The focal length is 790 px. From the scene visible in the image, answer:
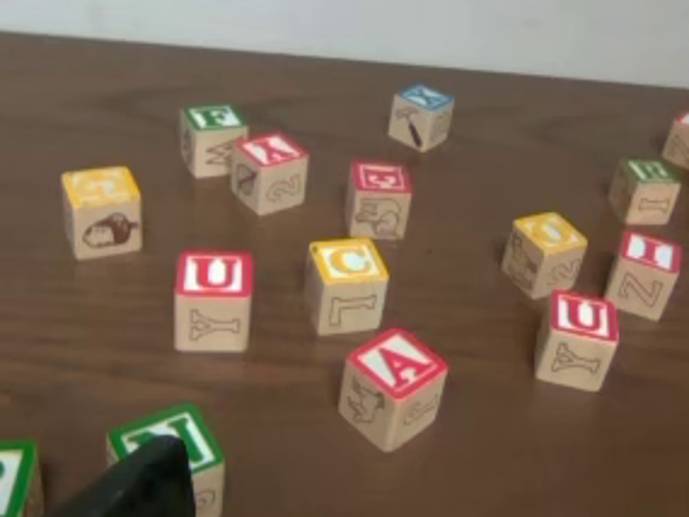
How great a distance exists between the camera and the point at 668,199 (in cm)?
45.5

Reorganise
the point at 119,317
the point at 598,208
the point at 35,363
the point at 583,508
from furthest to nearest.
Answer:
1. the point at 598,208
2. the point at 119,317
3. the point at 35,363
4. the point at 583,508

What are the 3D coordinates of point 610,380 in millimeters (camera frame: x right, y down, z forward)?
(123, 56, 353)

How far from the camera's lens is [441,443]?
1.034ft

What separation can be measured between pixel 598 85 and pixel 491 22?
0.11 meters

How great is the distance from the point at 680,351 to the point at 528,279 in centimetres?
8.3

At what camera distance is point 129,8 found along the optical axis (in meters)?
0.58

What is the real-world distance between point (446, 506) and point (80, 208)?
0.20 meters

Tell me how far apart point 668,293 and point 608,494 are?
122mm

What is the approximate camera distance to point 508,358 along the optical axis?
0.36m

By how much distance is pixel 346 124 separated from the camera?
52.5 centimetres

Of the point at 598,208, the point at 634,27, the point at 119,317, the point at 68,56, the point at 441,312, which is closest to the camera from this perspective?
the point at 119,317

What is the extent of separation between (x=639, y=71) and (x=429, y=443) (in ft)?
1.53

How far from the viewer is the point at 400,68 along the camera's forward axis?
614 mm

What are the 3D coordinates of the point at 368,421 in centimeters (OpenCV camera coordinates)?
(1.0, 6.2, 30.8)

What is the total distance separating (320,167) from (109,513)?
1.321 ft

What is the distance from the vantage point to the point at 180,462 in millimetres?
98

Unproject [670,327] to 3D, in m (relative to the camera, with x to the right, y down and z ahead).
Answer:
(0.168, 0.036, 0.389)

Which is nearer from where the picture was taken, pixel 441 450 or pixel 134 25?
pixel 441 450

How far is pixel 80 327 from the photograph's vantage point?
34.8cm

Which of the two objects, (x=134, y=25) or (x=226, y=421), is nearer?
(x=226, y=421)

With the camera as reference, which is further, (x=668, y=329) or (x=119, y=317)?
(x=668, y=329)

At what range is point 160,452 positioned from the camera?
94mm
